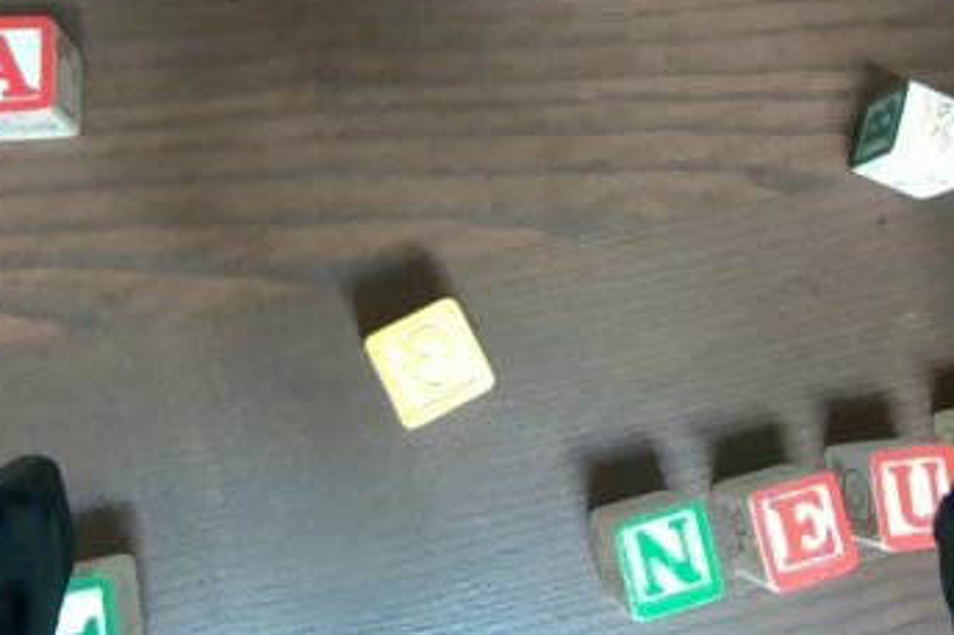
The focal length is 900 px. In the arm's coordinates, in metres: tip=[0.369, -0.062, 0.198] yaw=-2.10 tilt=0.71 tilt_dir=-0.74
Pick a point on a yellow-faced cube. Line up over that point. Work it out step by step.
Yellow-faced cube: pixel (431, 367)
Going straight down, the gripper lands at: (379, 443)
Gap right in the image: about 0.013 m
Gap up in the image: about 0.024 m
Image right, in the arm's axes = (cos(yaw), sin(yaw)) = (cos(-2.10), sin(-2.10)) = (-0.505, -0.863)
Image up, in the arm's axes = (-sin(yaw), cos(yaw)) = (0.863, -0.505)
Move = gap right * image right + gap up * image up = 0.013 * (-0.505, -0.863) + 0.024 * (0.863, -0.505) = (0.014, -0.023) m
New position = tip + move = (0.369, -0.062) + (0.014, -0.023) = (0.383, -0.085) m
Length of the move = sqrt(0.014^2 + (-0.023)^2) = 0.027 m
Already lined up (within 0.02 m)? 0.027 >= 0.02, so no
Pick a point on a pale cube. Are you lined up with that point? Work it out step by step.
Pale cube: pixel (924, 126)
Going straight down, the gripper lands at: (379, 443)
Gap right in the image: about 0.183 m
Gap up in the image: about 0.108 m
Image right, in the arm's axes = (cos(yaw), sin(yaw)) = (cos(-2.10), sin(-2.10)) = (-0.505, -0.863)
Image up, in the arm's axes = (-sin(yaw), cos(yaw)) = (0.863, -0.505)
Move = gap right * image right + gap up * image up = 0.183 * (-0.505, -0.863) + 0.108 * (0.863, -0.505) = (0.001, -0.212) m
New position = tip + move = (0.369, -0.062) + (0.001, -0.212) = (0.370, -0.274) m
Length of the move = sqrt(0.001^2 + (-0.212)^2) = 0.212 m
Lined up (within 0.02 m)? 0.212 >= 0.02, so no
